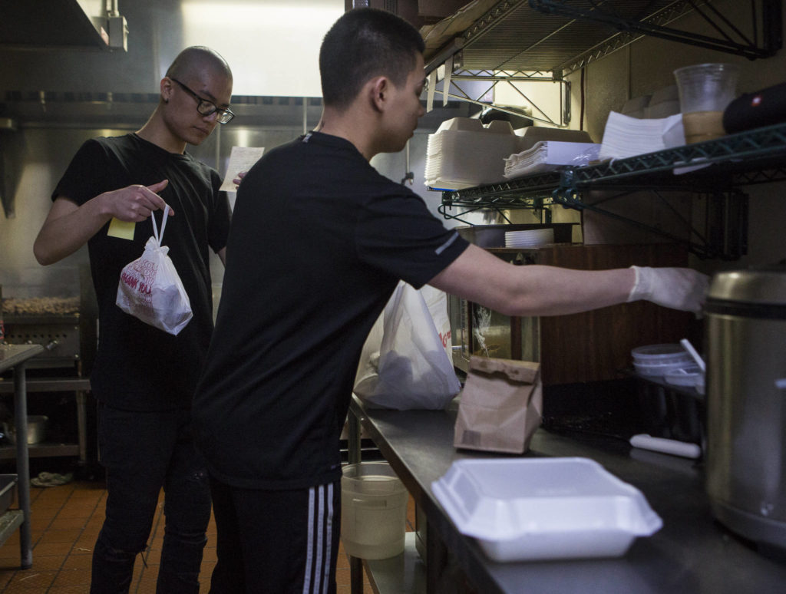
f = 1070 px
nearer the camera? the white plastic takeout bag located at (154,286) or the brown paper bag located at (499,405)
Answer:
the brown paper bag
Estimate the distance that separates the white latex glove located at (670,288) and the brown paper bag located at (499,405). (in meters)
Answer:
roughly 0.38 m
